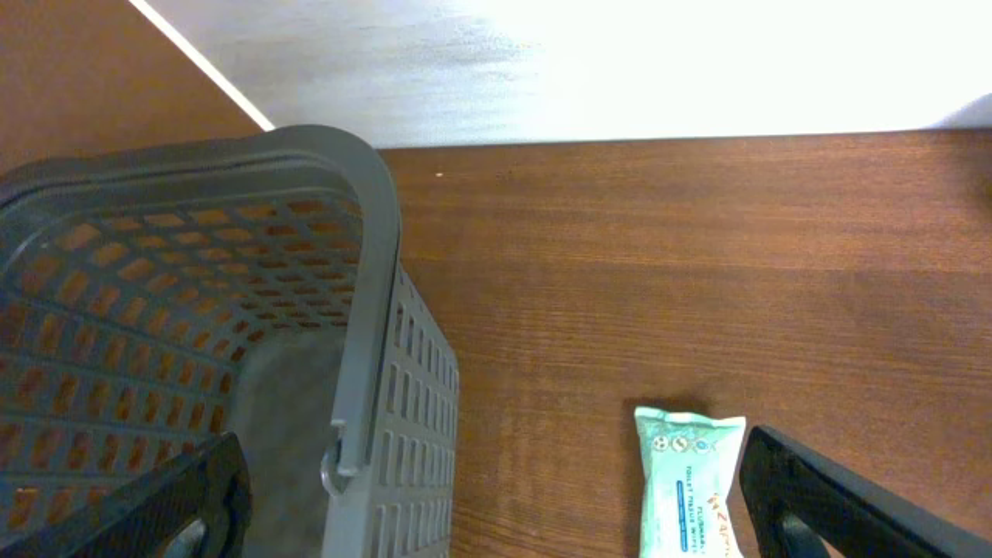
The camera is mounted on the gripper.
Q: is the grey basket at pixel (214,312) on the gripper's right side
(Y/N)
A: N
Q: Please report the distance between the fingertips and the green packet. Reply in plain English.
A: 350 millimeters.
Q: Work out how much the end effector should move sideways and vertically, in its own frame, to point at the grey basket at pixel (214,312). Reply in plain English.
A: Shift 260 millimeters to the left and 156 millimeters down.
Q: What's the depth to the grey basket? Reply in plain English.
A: Approximately 458 millimeters.
